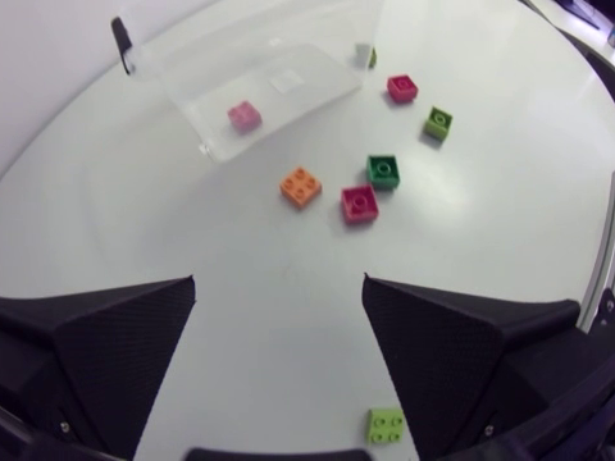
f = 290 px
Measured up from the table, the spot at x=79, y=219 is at 0.0 cm.
